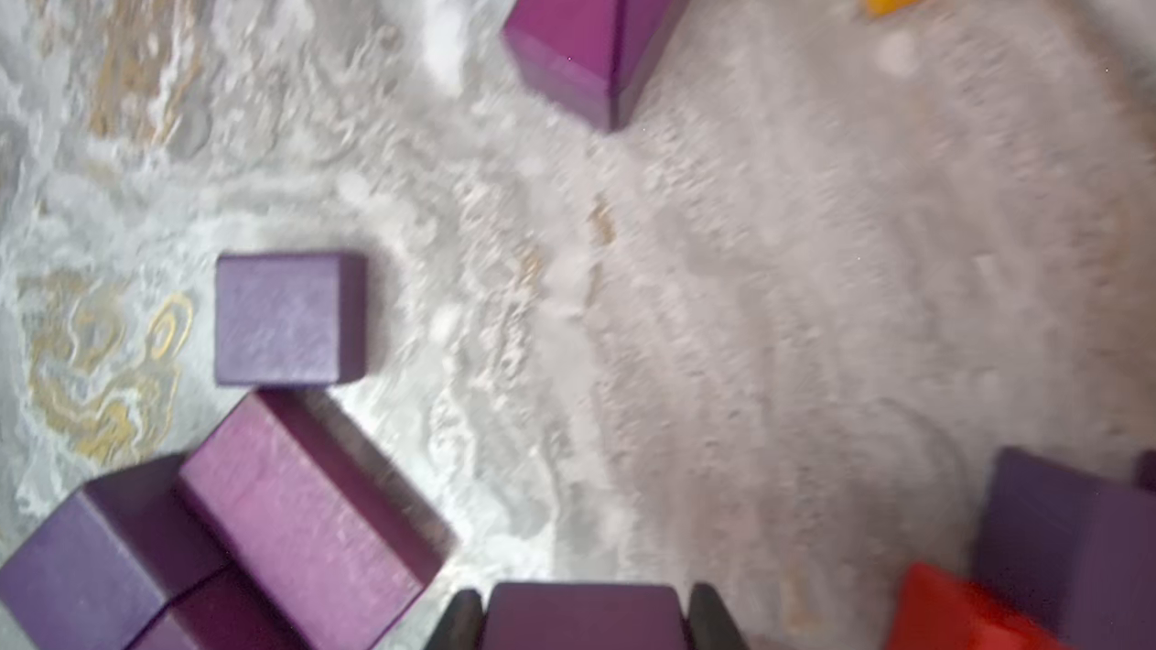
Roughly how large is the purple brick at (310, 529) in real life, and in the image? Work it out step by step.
Real span ≈ 5.9 cm
Opposite edges: (218, 427), (394, 623)
Apparent span = √((394 − 218)² + (623 − 427)²) = 263 px
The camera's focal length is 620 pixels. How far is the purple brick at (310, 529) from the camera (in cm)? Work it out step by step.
Distance from the camera = focal length × real span / apparent span = 620 × 5.9 / 263 = 13.9 cm
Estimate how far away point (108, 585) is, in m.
0.129
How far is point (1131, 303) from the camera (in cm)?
14.4
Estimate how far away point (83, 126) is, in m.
0.165
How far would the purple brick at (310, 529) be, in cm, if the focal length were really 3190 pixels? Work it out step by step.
Distance from the camera = focal length × real span / apparent span = 3190 × 5.9 / 263 = 71.6 cm
